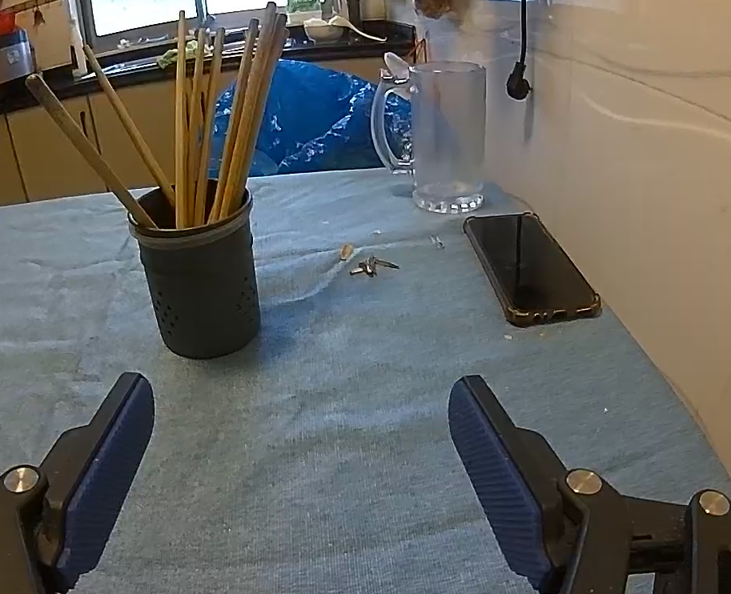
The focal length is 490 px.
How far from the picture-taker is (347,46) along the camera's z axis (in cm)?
135.1

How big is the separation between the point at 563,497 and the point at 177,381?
276 millimetres

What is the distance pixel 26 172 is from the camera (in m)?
1.420

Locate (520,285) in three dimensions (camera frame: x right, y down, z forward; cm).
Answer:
(12.4, -0.7, 37.9)

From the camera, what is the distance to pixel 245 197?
1.031 ft

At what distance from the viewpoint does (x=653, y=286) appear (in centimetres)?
45.6

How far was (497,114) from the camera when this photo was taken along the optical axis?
827mm

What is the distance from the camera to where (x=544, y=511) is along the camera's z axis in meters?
0.075

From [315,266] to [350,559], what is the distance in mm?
268

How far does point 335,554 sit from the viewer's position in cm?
20.8

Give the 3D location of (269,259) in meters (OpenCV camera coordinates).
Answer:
(-0.086, -0.033, 0.435)

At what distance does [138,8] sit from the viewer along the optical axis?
171.7cm

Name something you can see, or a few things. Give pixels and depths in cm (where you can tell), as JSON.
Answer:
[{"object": "black phone", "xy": [530, 269], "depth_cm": 39.6}, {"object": "clear glass mug", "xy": [438, 137]}]

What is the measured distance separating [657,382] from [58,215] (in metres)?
0.653

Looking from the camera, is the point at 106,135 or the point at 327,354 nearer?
the point at 327,354

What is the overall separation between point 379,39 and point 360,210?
1137 millimetres

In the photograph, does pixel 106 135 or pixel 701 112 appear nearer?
pixel 701 112

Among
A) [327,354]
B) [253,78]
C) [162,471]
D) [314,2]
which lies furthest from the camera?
[314,2]
